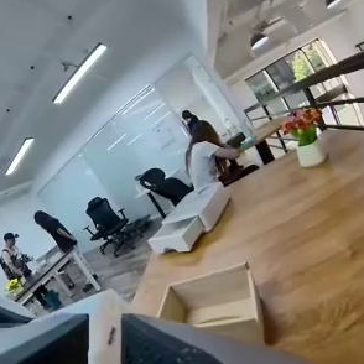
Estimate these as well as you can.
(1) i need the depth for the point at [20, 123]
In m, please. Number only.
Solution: 2.98
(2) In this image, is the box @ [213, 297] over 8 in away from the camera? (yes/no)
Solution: yes
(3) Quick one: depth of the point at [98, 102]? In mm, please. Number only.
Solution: 3653
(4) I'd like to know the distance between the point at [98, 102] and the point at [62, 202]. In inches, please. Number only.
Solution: 102
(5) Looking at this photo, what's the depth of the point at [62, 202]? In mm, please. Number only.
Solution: 4018
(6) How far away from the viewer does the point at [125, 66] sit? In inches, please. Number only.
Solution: 138
